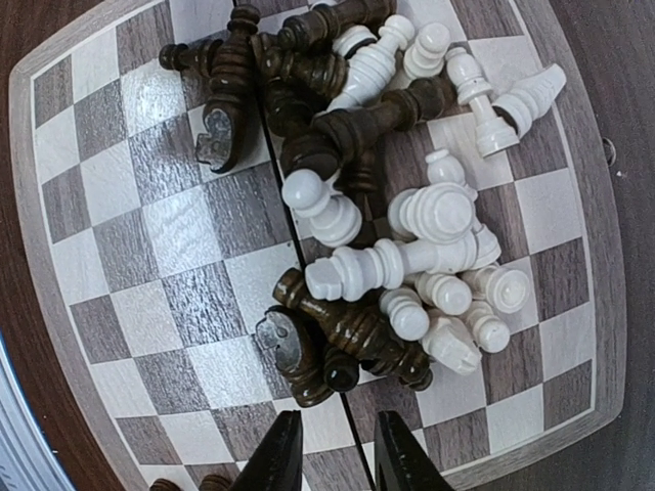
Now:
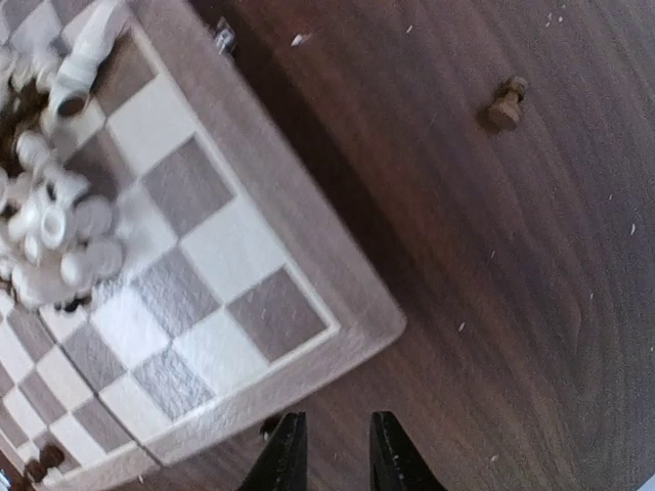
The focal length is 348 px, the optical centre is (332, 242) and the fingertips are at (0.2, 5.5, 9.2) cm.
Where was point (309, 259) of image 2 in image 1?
[603, 359]
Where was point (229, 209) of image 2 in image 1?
[581, 308]
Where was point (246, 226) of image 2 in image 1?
[584, 324]
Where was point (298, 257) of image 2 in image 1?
[599, 355]
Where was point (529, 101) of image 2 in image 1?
out of view
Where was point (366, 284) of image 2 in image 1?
[618, 383]
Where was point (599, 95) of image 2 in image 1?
out of view
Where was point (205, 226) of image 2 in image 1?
[560, 316]
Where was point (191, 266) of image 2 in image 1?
[539, 346]
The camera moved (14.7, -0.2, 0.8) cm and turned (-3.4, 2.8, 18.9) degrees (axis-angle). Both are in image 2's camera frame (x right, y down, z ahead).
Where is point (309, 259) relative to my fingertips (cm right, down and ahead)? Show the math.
In image 1: (603, 359)
Lens distortion: too large to triangulate
Depth ≈ 13.0 cm
Right of the camera = (x - centre x) · depth / focal length = (309 - 332) · 13.0 / 348 = -0.9 cm
Down from the camera = (y - centre y) · depth / focal length = (259 - 242) · 13.0 / 348 = 0.6 cm
From the fingertips = (right, down, depth) - fingertips = (-0.9, 0.6, 13.0) - (0.2, 5.5, 9.2) = (-1.1, -4.9, 3.8) cm
Is that point where the fingertips would close? no
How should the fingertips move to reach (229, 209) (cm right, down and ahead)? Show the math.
In image 1: (581, 308)
Lens distortion: too large to triangulate
Depth ≈ 12.5 cm
Right of the camera ≈ -3.8 cm
Down from the camera ≈ -1.3 cm
From the fingertips = (right, down, depth) - fingertips = (-3.8, -1.3, 12.5) - (0.2, 5.5, 9.2) = (-4.0, -6.8, 3.3) cm
Is that point where the fingertips would close? no
